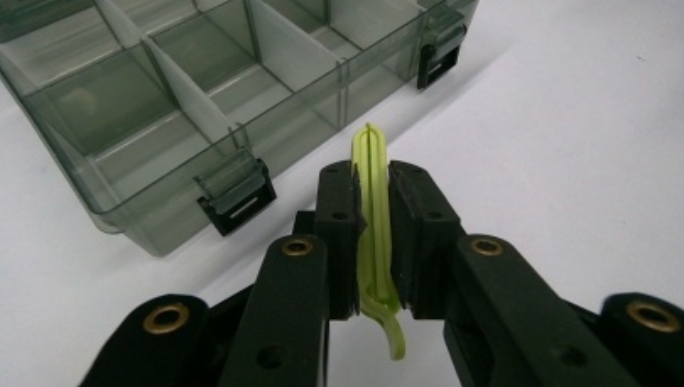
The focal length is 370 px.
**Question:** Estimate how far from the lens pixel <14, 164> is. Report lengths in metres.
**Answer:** I'd say 0.162 m.

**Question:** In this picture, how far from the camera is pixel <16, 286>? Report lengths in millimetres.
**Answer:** Close to 134 mm.

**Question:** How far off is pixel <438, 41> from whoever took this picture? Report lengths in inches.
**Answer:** Its depth is about 6.4 in.

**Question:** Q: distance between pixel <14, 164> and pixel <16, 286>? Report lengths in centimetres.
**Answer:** 6.0 cm

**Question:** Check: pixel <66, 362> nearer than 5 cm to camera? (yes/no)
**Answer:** no

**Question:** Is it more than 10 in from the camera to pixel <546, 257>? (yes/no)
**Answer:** no

